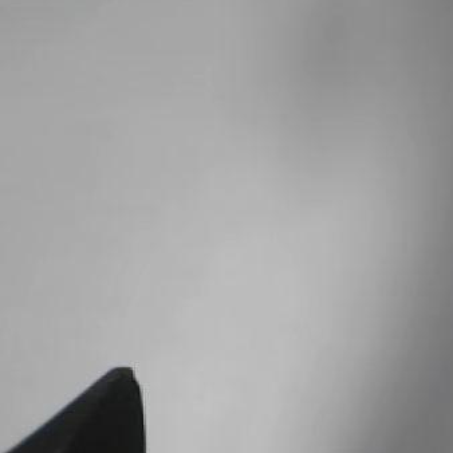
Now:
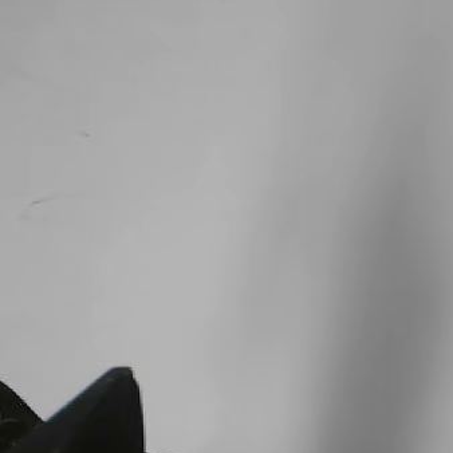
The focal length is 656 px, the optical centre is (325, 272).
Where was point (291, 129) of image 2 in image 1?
[249, 416]
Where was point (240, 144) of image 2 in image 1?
[180, 434]
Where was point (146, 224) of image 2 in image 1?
out of view
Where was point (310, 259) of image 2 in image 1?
out of view
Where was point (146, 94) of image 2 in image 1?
[51, 369]
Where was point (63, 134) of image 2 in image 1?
out of view
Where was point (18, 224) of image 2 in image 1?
out of view
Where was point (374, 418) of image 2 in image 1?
out of view
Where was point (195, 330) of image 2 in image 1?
out of view
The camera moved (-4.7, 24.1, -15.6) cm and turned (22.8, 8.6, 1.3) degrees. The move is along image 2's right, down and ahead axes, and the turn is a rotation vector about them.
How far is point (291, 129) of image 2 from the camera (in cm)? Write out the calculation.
Match in image 1: (249, 416)
Lens distortion: small
Without the rotation = (249, 416) rotated by (-22.8, -8.6, -1.3) degrees = (127, 750)
Shift in y = 750 − 129 = 621 px
Pixels from centre = 750 − 272 = 478 px
Depth = (focal length × move down − pixels from centre × move ahead) ÷ shift = (656 × 24.1 − 478 × (-15.6)) ÷ 621 = (15809.6 − (-7456.8)) ÷ 621 = 23266.4 ÷ 621 = 37.5 cm
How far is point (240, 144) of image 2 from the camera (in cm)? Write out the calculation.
Match in image 1: (180, 434)
Lens distortion: small
Without the rotation = (180, 434) rotated by (-22.8, -8.6, -1.3) degrees = (34, 786)
Shift in y = 786 − 144 = 642 px
Pixels from centre = 786 − 272 = 514 px
Depth = (focal length × move down − pixels from centre × move ahead) ÷ shift = (656 × 24.1 − 514 × (-15.6)) ÷ 642 = (15809.6 − (-8018.4)) ÷ 642 = 23828 ÷ 642 = 37.1 cm
